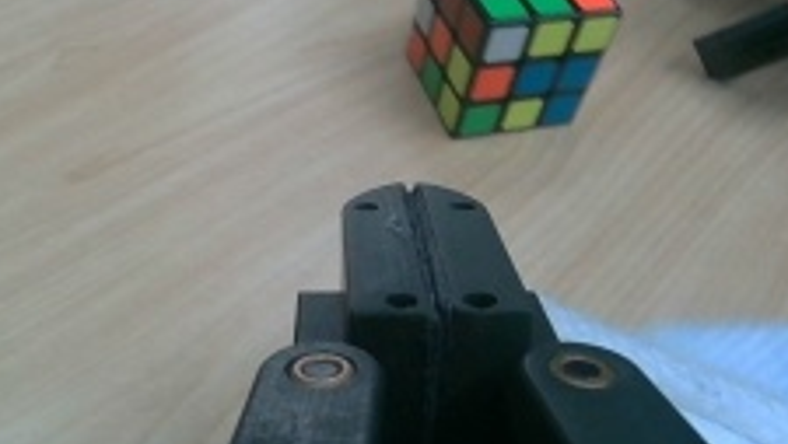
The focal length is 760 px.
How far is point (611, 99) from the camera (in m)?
0.33
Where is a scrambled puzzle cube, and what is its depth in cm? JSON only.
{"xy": [520, 12], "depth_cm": 26.7}
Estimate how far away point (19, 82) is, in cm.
30.0
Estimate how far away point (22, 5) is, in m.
0.33
